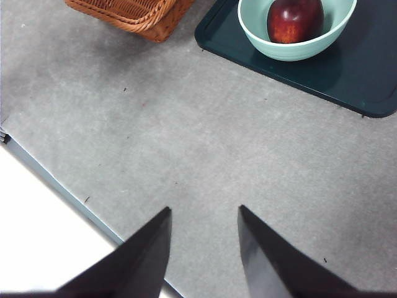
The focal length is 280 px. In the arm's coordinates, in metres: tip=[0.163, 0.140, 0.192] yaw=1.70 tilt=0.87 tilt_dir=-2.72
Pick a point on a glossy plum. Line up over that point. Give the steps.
Glossy plum: at (295, 20)
Spot straight below the gripper: (260, 252)
Error right in the image ~ 0.062 m
Error up in the image ~ 0.220 m
Image right, in the arm's axes = (cos(yaw), sin(yaw)) = (cos(1.70), sin(1.70)) = (-0.129, 0.992)
Image up, in the arm's axes = (-sin(yaw), cos(yaw)) = (-0.992, -0.129)
Move = error right * image right + error up * image up = 0.062 * (-0.129, 0.992) + 0.220 * (-0.992, -0.129) = (-0.226, 0.033) m
Goal = tip + move = (0.163, 0.140) + (-0.226, 0.033) = (-0.063, 0.173) m
Distance to move = sqrt((-0.226)**2 + 0.033**2) = 0.228 m
Lined up before moving (within 0.02 m)? 0.228 >= 0.02, so no
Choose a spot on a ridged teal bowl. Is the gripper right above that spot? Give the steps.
Ridged teal bowl: at (291, 51)
Spot straight below the gripper: (260, 252)
Error right in the image ~ 0.054 m
Error up in the image ~ 0.185 m
Image right, in the arm's axes = (cos(yaw), sin(yaw)) = (cos(1.70), sin(1.70)) = (-0.129, 0.992)
Image up, in the arm's axes = (-sin(yaw), cos(yaw)) = (-0.992, -0.129)
Move = error right * image right + error up * image up = 0.054 * (-0.129, 0.992) + 0.185 * (-0.992, -0.129) = (-0.190, 0.030) m
Goal = tip + move = (0.163, 0.140) + (-0.190, 0.030) = (-0.027, 0.170) m
Distance to move = sqrt((-0.190)**2 + 0.030**2) = 0.192 m
Lined up (within 0.02 m)? 0.192 >= 0.02, so no
